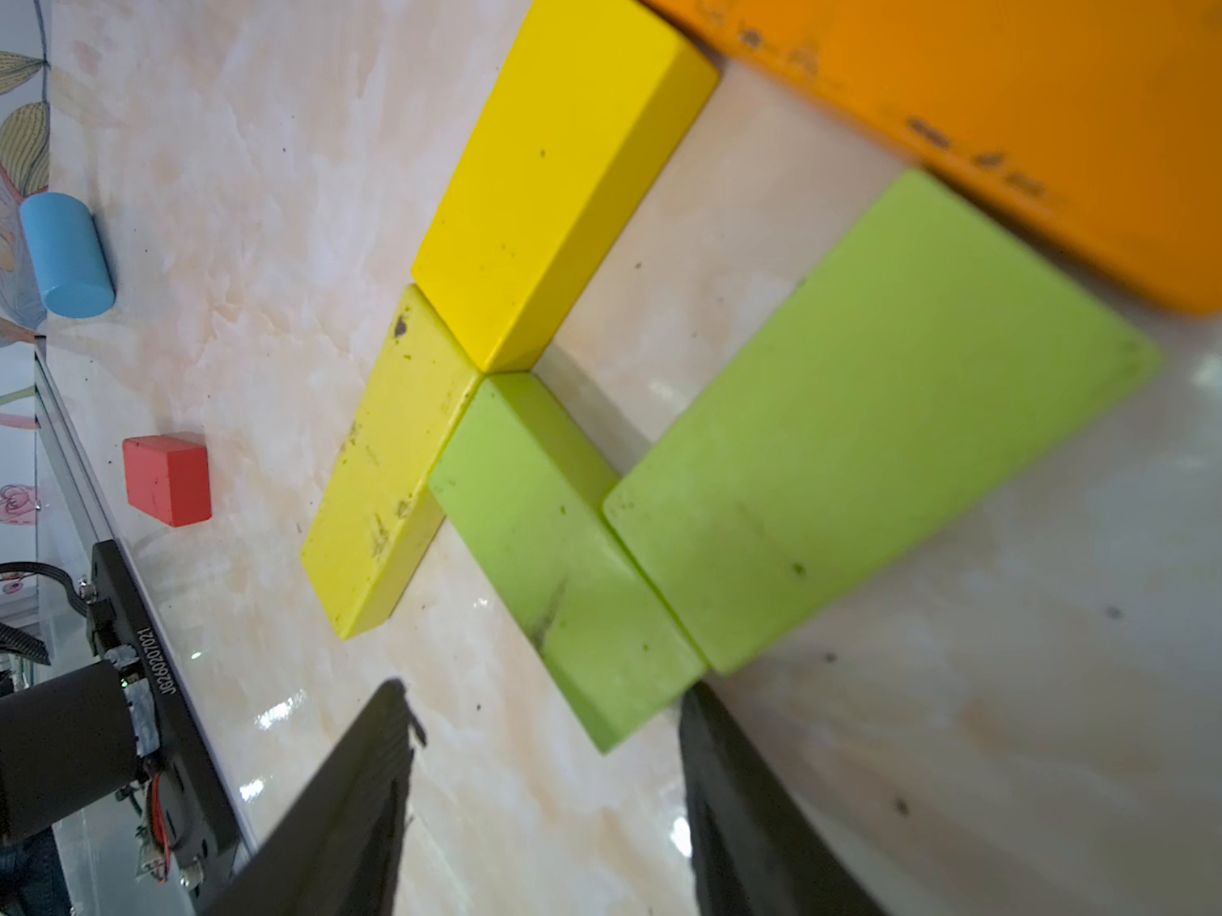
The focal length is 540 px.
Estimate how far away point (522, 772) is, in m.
0.13
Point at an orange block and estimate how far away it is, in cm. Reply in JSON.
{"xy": [1117, 89], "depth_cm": 5.1}
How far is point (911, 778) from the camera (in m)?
0.08
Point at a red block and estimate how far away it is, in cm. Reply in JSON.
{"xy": [162, 462], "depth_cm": 22.3}
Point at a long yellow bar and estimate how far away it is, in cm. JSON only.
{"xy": [605, 82], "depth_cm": 8.3}
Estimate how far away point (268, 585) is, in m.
0.20
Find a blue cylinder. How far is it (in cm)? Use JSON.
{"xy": [55, 217], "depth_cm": 28.1}
